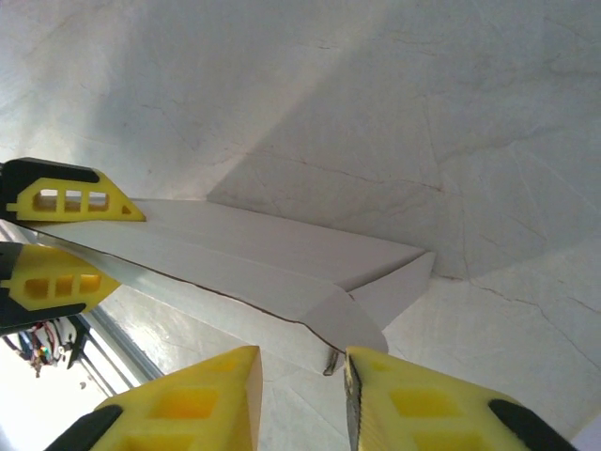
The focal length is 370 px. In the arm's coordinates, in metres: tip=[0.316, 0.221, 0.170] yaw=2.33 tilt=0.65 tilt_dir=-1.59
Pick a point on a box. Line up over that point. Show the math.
Box: pixel (282, 254)
Going straight down, the gripper lands at: (342, 335)
Gap right in the image ~ -0.038 m
Gap up in the image ~ 0.022 m
Image right, in the arm's axes = (cos(yaw), sin(yaw)) = (cos(2.33), sin(2.33)) = (-0.688, 0.725)
Image up, in the arm's axes = (-sin(yaw), cos(yaw)) = (-0.725, -0.688)
Move = gap right * image right + gap up * image up = -0.038 * (-0.688, 0.725) + 0.022 * (-0.725, -0.688) = (0.010, -0.043) m
Goal = tip + move = (0.316, 0.221) + (0.010, -0.043) = (0.326, 0.178) m
Length of the move = sqrt(0.010**2 + (-0.043)**2) = 0.044 m
Lined up already (within 0.02 m)? 0.044 >= 0.02, so no
